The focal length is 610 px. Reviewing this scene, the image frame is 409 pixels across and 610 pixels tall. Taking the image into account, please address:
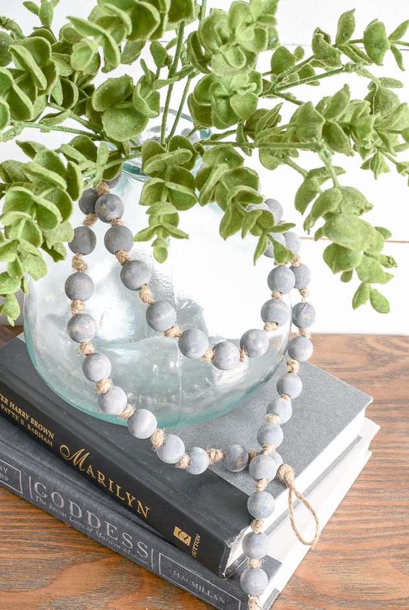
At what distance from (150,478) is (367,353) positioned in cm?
40

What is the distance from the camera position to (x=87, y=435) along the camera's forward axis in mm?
529

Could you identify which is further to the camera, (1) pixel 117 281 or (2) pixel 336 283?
(2) pixel 336 283

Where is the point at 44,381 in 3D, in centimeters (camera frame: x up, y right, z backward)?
(-7, -15, -56)

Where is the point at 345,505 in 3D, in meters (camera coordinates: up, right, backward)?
(-0.20, 0.14, -0.61)

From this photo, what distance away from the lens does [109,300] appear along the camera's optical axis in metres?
0.49

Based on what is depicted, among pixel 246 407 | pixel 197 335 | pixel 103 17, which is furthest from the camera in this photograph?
pixel 246 407

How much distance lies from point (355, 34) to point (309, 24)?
5 cm

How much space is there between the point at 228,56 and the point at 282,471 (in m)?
0.34

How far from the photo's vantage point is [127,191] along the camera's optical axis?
0.48m

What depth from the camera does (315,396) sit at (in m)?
0.61

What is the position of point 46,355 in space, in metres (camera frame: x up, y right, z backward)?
(-0.04, -0.13, -0.52)

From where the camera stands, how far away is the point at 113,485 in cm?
53

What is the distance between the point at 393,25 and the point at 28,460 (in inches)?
23.0

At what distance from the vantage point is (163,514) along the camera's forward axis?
0.50 metres

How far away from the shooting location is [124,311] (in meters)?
0.49

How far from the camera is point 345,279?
13.2 inches

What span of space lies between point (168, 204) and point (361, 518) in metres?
0.42

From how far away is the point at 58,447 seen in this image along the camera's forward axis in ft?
1.82

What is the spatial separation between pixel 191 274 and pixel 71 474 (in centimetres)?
23

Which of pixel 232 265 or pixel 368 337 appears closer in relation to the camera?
pixel 232 265

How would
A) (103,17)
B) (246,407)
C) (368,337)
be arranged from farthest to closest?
1. (368,337)
2. (246,407)
3. (103,17)
